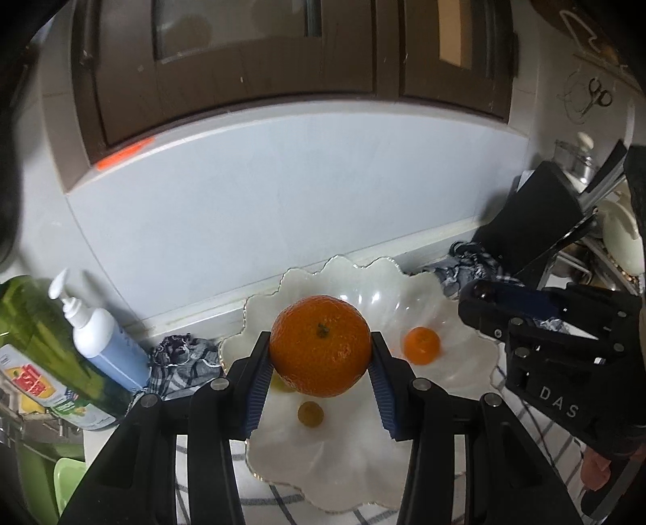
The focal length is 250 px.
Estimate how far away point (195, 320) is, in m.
0.28
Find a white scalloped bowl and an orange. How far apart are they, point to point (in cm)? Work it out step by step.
White scalloped bowl: at (344, 463), depth: about 18.8 cm
Orange: at (319, 341), depth: about 9.2 cm
Gap in the image plane: about 15.9 cm
Depth gap = 18.8 - 9.2 = 9.6 cm
Total distance = sqrt(gap in the image plane^2 + depth gap^2) = sqrt(15.9^2 + 9.6^2) = 18.6 cm
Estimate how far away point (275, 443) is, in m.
0.19
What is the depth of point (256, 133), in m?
0.19
